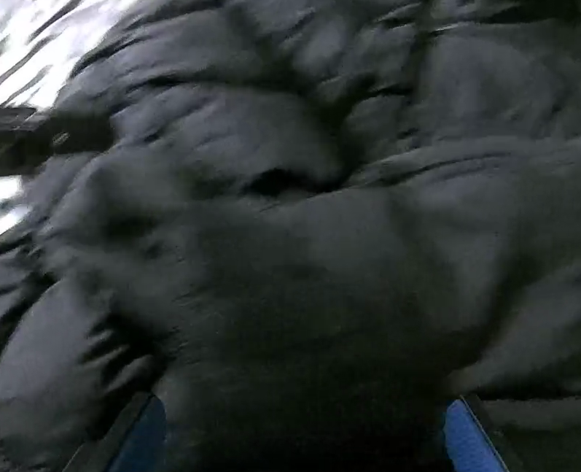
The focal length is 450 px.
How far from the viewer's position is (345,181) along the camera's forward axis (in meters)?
0.22

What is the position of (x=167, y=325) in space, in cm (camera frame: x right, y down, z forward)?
(-5.6, 4.0, 19.5)

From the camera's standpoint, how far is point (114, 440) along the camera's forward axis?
86 millimetres

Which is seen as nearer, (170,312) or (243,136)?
(170,312)

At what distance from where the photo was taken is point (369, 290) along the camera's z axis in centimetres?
17.1

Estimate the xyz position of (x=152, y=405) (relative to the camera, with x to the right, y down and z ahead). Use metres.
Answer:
(-0.036, 0.043, 0.105)

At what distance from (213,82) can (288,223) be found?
12.3 cm

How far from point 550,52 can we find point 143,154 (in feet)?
0.95

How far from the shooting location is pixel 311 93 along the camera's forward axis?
1.039 feet

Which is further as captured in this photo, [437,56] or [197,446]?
[437,56]

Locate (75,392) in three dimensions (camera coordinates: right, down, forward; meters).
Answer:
(-0.113, 0.078, 0.203)

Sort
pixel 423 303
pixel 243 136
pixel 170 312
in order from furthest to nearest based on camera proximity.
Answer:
pixel 243 136, pixel 170 312, pixel 423 303

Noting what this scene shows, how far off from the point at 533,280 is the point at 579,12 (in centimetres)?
32.7

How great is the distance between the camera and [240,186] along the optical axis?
22.4 centimetres

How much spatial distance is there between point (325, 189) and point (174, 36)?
17.3 centimetres

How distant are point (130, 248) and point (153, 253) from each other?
14 mm

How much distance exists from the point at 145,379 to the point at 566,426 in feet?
0.65

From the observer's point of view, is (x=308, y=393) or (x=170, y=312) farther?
(x=170, y=312)

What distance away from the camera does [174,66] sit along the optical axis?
274mm

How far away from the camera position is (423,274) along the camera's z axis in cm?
16.8

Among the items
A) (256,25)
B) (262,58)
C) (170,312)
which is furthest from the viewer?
(256,25)

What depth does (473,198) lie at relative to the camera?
17.5 cm

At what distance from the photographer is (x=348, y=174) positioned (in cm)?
23.1
